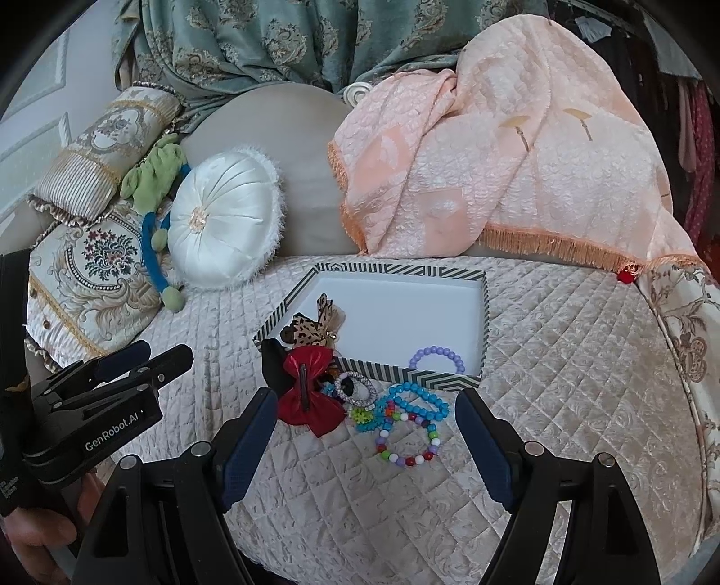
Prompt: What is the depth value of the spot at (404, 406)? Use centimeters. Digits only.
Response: 30.7

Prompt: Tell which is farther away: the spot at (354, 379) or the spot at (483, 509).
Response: spot at (354, 379)

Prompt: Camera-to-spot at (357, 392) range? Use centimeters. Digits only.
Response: 34.5

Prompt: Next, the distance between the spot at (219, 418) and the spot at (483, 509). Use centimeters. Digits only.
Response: 34.6

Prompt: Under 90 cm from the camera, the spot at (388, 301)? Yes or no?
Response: yes

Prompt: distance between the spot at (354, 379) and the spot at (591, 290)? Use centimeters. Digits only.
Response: 47.5

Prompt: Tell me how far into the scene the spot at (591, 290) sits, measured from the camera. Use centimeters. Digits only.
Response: 40.0

